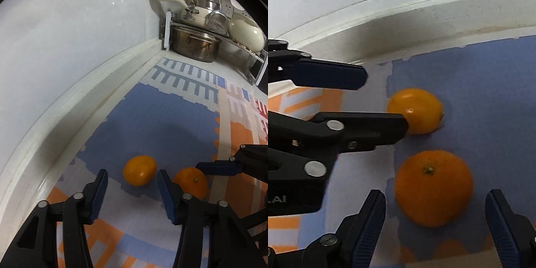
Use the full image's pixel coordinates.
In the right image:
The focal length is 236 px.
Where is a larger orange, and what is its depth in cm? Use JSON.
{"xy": [434, 187], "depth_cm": 10.7}
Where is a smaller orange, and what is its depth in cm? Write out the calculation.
Position in the image: (417, 110)
Endpoints: (398, 91), (436, 129)
Size in the image = sqrt((436 - 398)^2 + (129 - 91)^2) = 54 px
Real size ≈ 3.6 cm
Depth = focal length * real size / size in the image = 236 * 3.6 / 54 = 15.7 cm
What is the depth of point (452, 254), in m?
0.113
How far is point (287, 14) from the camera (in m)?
0.199
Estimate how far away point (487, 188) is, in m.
0.133
